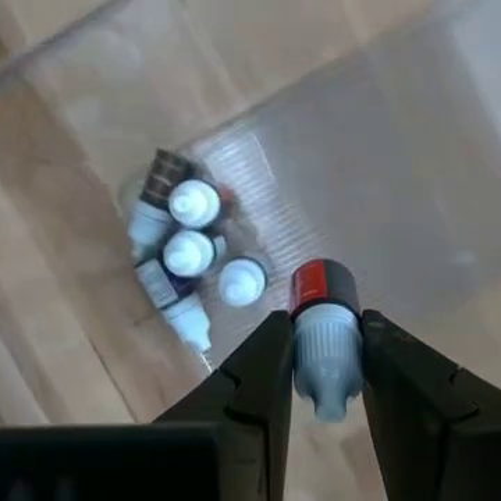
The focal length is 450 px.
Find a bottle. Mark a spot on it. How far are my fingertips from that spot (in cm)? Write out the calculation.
Where the fingertips would meet: pixel (327, 329), depth ~ 10.9 cm
Bottle: pixel (192, 249), depth ~ 17.7 cm
Ahead = object depth - fingertip depth = 17.7 - 10.9 = 6.8 cm
Right of the fingertips ~ -4.6 cm
Down from the fingertips ~ -2.0 cm
Total distance = sqrt(ahead**2 + right**2 + down**2) = sqrt(6.8**2 + (-4.6)**2 + (-2.0)**2) = 8.4 cm
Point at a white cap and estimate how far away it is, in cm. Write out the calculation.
Position in the image: (192, 195)
Edges: (177, 185), (212, 221)
Span in the image = sqrt((212 - 177)**2 + (221 - 185)**2) = 50 px
Physical span ~ 1.9 cm
Distance from the camera = focal length * physical span / span in the image = 450 * 1.9 / 50 = 17.1 cm
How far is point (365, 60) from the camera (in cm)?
20.2
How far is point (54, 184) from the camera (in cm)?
21.4
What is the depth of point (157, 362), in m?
0.22
